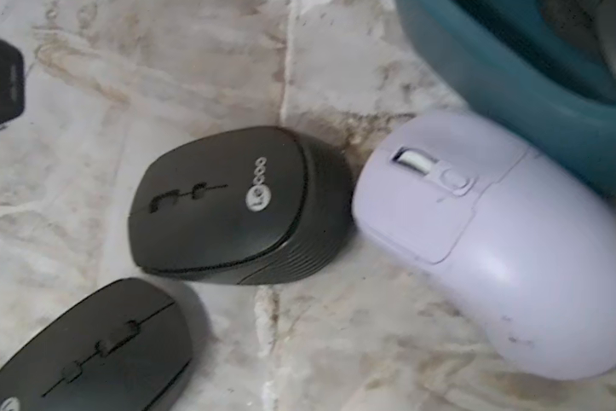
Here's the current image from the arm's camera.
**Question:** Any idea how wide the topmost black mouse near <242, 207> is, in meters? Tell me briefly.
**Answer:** The topmost black mouse near <242, 207> is roughly 0.058 meters across.

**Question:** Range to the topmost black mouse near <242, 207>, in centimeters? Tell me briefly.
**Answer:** The distance from the camera to the topmost black mouse near <242, 207> is 21.6 centimeters.

